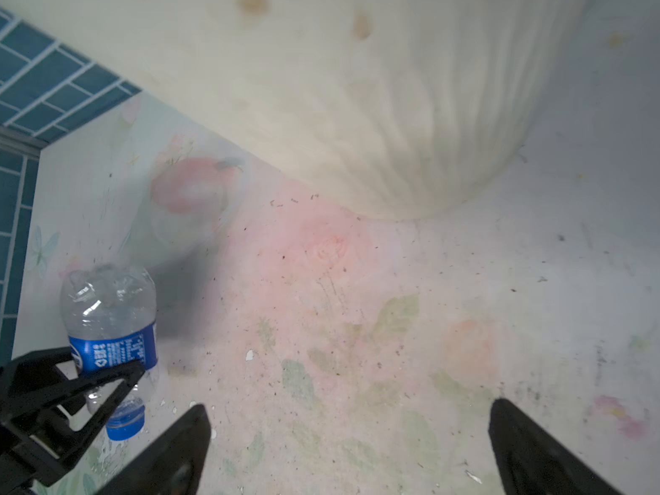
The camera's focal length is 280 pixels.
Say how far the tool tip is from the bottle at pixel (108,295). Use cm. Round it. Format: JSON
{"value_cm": 24}
